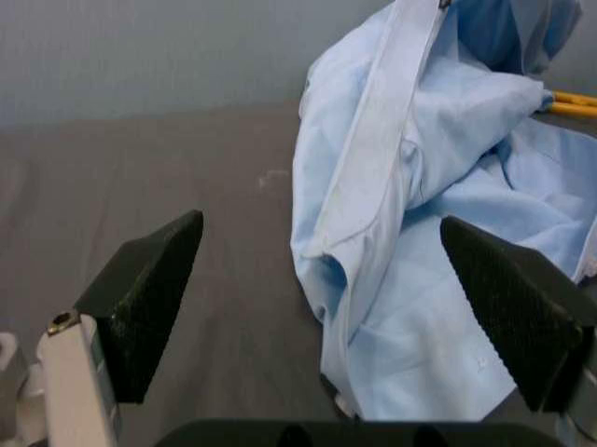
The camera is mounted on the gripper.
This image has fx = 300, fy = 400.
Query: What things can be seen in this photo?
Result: A crumpled light blue garment, black gripper fingers, and a yellow-orange object at the right edge are in view.
Query: What is the distance between the camera and the shirt located at (420,214) (inches)? Round it. Say it as you would aloud.
Result: nine inches
Query: Of the two, the point at (463,154) and the point at (505,287), which one is farther back?
Result: the point at (463,154)
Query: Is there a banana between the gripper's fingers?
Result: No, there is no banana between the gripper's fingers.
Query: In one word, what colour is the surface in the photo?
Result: Grey
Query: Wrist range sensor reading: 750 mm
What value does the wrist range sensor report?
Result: The wrist range sensor reports 750 mm.
Query: The point at (544,360) is how far from the camera (inches)? Round it. Say it as you would aloud.
Result: three inches
